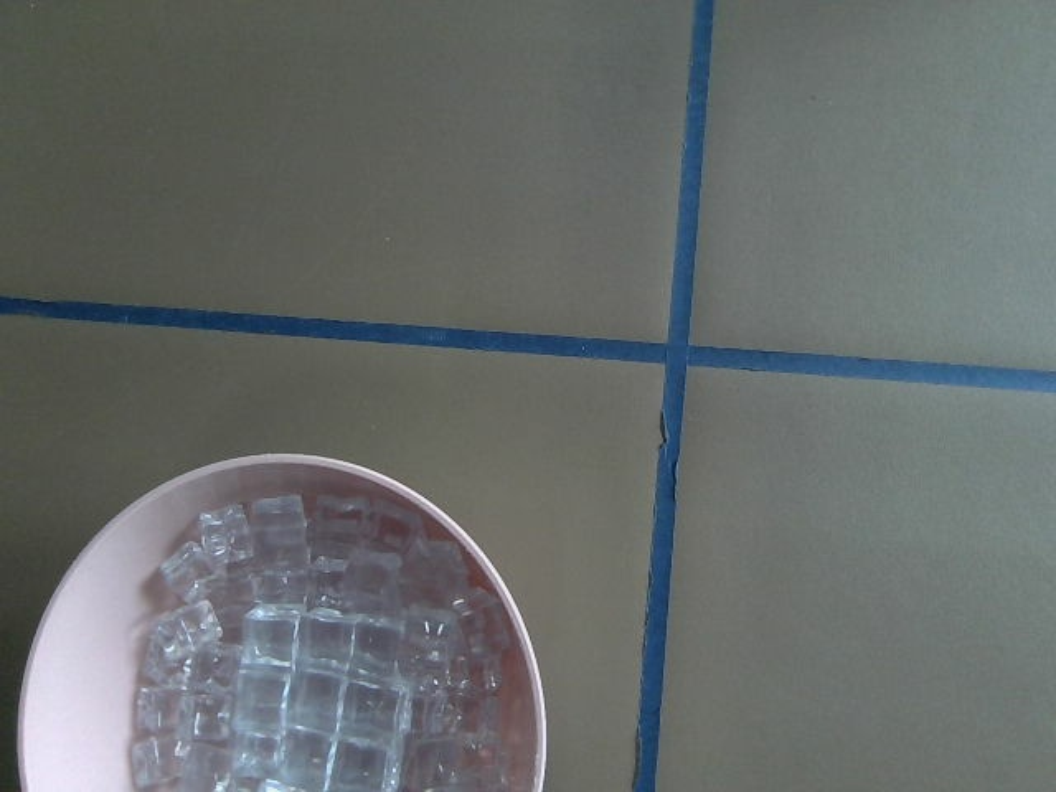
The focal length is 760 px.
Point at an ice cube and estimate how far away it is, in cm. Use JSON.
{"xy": [185, 568], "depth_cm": 33.7}
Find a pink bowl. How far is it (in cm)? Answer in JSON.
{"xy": [78, 685], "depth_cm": 31.4}
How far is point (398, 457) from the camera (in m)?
0.387
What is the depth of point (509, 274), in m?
0.390
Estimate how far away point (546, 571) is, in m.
0.375
